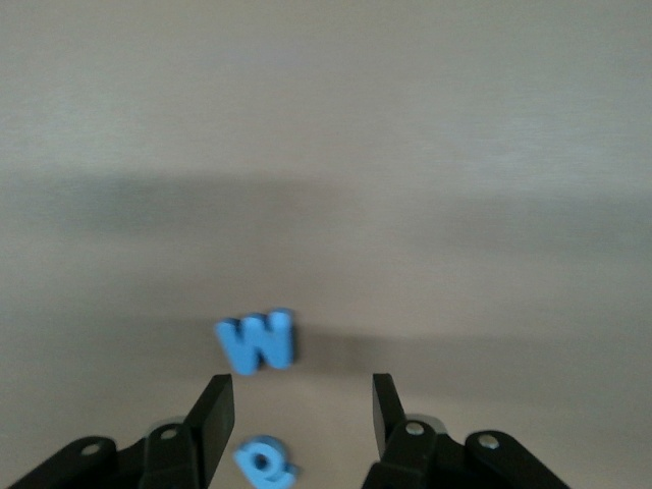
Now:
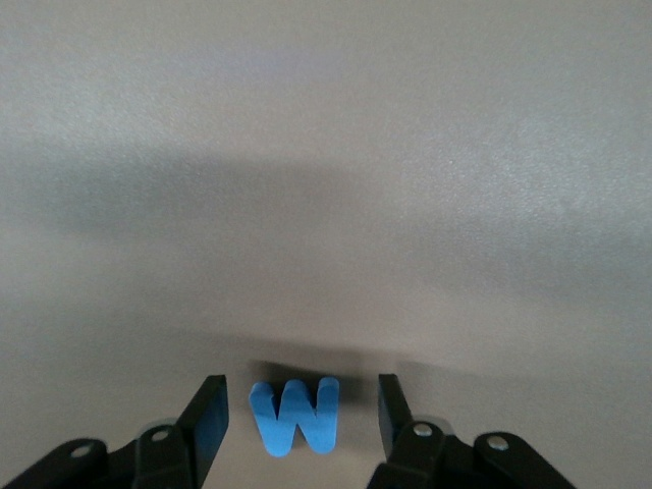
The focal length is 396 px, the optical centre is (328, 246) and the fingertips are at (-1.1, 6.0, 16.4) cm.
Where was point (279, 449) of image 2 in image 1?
[246, 370]
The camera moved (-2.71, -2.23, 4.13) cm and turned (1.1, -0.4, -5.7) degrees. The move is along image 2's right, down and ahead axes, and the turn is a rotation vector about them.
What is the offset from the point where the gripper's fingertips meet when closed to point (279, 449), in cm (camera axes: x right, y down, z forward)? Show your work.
In image 1: (246, 370)
Lens distortion: small
With the camera's turn undone = (246, 370) rotated by (-1.1, 0.4, 5.7) degrees = (236, 370)
Disparity in y = 370 − 449 = -79 px
Pixels from centre = 370 − 246 = 124 px
Depth = (focal length × move down − pixels from centre × move ahead) / disparity = (396 × (-2.23) − 124 × 4.13) / (-79) = (-883.08 − 512.12) / (-79) = -1395.2 / (-79) = 17.7 cm
Right of the camera = (x − centre x) × depth / focal length = (279 − 328) × 17.7 / 396 = -2.2 cm
Down from the camera = (y − centre y) × depth / focal length = (449 − 246) × 17.7 / 396 = 9.1 cm
Offset = (right, down, depth) − fingertips = (-2.2, 9.1, 17.7) − (-1.1, 6.0, 16.4) = (-1.1, 3.1, 1.3) cm
Is that point where the fingertips would close? no
